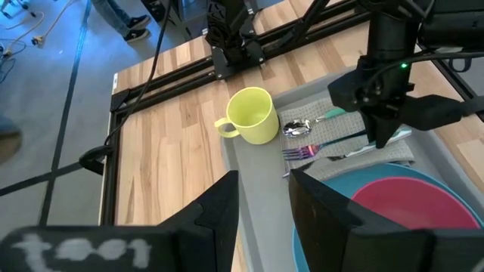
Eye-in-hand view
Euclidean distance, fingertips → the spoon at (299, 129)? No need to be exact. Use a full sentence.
The spoon at (299, 129) sits 39 cm from the gripper's fingertips.

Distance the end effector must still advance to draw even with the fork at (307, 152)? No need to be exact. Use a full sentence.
Along the gripper's pointing direction, the fork at (307, 152) lies ahead of the fingertips by 33 cm.

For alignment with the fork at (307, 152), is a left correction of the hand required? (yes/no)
no

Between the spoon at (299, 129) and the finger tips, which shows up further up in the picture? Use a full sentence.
The spoon at (299, 129) is further up in the picture.

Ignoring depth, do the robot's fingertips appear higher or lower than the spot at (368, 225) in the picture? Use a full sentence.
In the picture, the robot's fingertips appear higher than the spot at (368, 225).

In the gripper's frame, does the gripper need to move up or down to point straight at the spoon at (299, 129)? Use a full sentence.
In the gripper's own frame, the vertical direction toward the spoon at (299, 129) is down.

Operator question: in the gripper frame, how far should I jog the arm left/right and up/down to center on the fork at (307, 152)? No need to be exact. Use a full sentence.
In the end effector's frame, pointing the fingers straight at the fork at (307, 152) calls for a shift of 11 cm to the right and 13 cm down.

